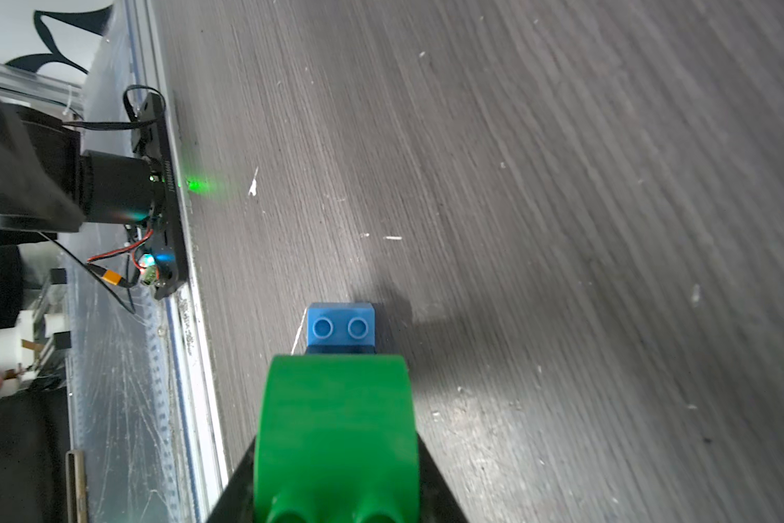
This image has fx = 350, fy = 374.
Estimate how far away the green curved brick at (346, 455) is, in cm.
6.9
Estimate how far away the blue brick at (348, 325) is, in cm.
16.2
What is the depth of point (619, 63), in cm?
11.4
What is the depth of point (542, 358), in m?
0.128
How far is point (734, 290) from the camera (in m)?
0.096
